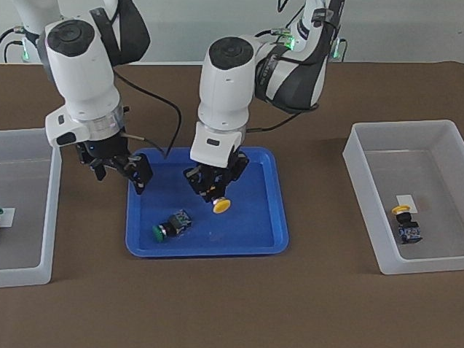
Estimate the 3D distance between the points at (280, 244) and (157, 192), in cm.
28.7
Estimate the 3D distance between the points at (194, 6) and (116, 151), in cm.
124.5
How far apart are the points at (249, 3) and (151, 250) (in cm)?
128.3
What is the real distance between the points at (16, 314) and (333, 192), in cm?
70.7
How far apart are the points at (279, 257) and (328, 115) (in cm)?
41.7
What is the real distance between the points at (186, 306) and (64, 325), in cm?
23.1
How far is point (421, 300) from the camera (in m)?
0.875
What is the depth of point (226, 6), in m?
1.855
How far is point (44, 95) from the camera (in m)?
1.171
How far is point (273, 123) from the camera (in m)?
1.133
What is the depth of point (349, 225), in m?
0.964
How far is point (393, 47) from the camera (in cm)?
206.7
